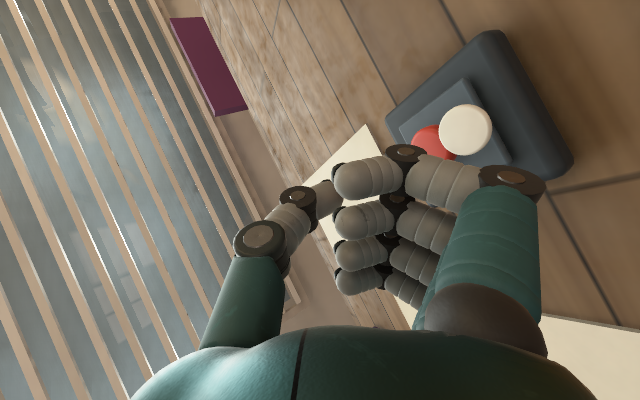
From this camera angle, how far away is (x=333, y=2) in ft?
0.878

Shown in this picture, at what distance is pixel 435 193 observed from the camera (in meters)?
0.081

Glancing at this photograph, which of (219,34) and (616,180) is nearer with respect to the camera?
(616,180)

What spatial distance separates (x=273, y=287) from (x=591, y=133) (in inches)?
8.32

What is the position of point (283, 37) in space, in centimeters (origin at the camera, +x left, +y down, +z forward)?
(6.0, -26.7, 37.7)

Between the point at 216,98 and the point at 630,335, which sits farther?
the point at 216,98

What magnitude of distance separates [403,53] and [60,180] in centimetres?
128.0

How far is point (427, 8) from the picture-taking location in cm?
19.2

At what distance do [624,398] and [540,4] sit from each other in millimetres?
300

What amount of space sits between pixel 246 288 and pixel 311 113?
365 millimetres

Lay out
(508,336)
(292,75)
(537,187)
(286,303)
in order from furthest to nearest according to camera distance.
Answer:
(286,303)
(292,75)
(537,187)
(508,336)

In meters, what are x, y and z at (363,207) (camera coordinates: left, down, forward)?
(-0.019, 0.003, 0.101)

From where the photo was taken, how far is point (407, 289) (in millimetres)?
121

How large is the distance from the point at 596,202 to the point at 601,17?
11.1 cm

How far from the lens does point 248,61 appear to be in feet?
1.729

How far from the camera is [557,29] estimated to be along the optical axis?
140 mm

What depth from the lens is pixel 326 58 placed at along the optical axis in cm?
31.4

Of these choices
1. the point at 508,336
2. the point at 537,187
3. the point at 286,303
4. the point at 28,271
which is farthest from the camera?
the point at 286,303

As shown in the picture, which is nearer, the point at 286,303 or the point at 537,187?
the point at 537,187

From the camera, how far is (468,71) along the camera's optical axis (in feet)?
0.530

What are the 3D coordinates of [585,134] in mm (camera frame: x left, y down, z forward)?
(-170, -42, 147)

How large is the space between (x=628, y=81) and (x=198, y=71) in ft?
3.444

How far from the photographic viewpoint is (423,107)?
0.199m
